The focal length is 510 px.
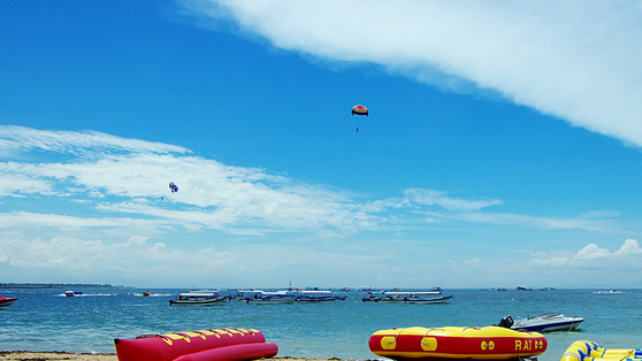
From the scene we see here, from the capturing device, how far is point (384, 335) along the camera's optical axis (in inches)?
456

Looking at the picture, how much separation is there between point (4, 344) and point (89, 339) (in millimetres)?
3086

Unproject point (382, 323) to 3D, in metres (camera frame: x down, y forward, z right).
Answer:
(9.84, 34.05, 4.31)

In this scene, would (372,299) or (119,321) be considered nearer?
(119,321)

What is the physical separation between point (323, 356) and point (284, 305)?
48.4 metres

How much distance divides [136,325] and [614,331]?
1126 inches

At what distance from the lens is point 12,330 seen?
29251 millimetres

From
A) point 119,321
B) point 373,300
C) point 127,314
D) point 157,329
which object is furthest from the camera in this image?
point 373,300

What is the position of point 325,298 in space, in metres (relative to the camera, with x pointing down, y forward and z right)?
(17.10, 73.01, 0.94)

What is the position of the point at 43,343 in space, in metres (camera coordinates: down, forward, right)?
(6.80, 22.74, -11.23)

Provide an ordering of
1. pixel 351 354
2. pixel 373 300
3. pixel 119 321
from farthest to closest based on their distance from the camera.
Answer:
1. pixel 373 300
2. pixel 119 321
3. pixel 351 354

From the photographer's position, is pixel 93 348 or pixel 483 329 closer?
pixel 483 329

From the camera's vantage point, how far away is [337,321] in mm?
36079

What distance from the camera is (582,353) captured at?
12621 mm

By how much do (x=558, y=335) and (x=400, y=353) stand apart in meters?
16.9

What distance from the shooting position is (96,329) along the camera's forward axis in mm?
30577

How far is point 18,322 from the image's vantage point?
119 feet

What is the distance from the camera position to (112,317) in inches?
1688

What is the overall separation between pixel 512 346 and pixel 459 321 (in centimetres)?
3102

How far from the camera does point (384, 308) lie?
55655 millimetres

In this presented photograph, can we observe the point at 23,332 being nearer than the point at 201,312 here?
Yes

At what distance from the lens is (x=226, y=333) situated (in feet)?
41.0

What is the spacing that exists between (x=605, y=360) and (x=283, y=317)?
30713 millimetres
